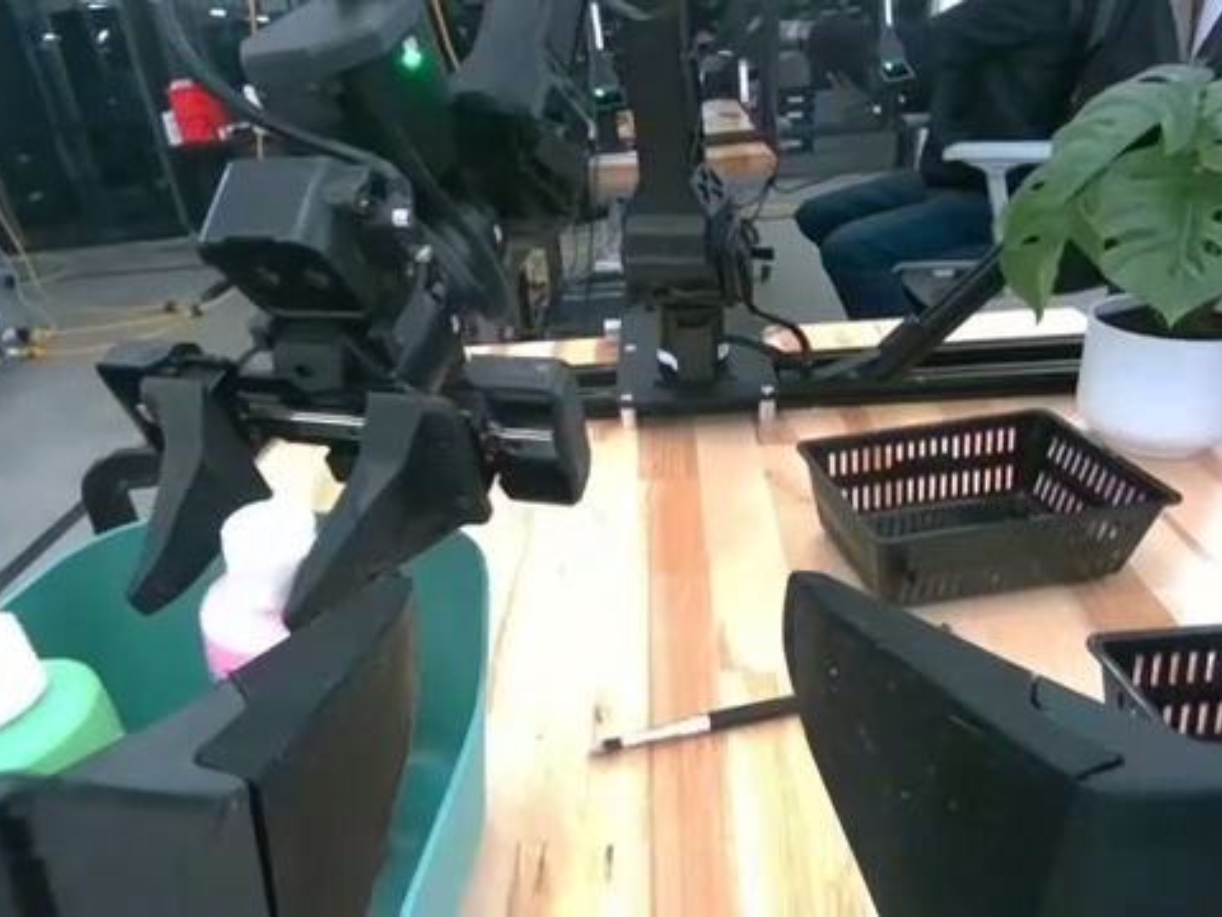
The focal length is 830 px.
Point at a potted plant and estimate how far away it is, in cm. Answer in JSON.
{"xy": [1172, 189], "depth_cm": 42.4}
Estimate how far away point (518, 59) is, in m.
0.371
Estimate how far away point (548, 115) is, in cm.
36.5
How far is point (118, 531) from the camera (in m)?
0.347
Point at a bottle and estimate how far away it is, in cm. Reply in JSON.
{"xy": [16, 709], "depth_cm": 21.8}
